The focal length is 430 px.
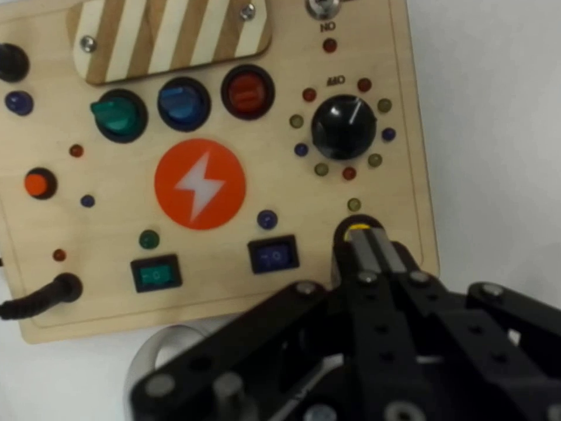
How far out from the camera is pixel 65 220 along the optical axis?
0.195 meters

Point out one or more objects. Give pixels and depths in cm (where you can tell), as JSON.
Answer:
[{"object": "metal switch", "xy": [324, 7]}, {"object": "pale LED", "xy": [355, 204], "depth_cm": 18.5}, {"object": "wooden board", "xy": [277, 166], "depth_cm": 18.5}]

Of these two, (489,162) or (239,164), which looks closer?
(239,164)

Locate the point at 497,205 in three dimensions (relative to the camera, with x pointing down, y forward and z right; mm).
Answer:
(-2, 211, 107)

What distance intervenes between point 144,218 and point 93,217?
0.077 ft

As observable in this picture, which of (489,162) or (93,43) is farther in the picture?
(489,162)

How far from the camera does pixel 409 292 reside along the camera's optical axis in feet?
0.402

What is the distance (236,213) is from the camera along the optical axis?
0.188 meters

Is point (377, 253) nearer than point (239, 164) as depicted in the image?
Yes

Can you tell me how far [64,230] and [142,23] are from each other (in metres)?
0.097

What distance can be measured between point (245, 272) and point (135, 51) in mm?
104

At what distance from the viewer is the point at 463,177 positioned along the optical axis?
8.25 inches

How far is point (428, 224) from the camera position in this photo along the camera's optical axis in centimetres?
18.5

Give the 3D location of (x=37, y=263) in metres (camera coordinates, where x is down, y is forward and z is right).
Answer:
(0.024, 0.200, -0.112)

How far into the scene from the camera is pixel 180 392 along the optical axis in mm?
84

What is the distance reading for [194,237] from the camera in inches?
7.56

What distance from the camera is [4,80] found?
18.5 cm

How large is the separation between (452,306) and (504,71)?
0.140 m
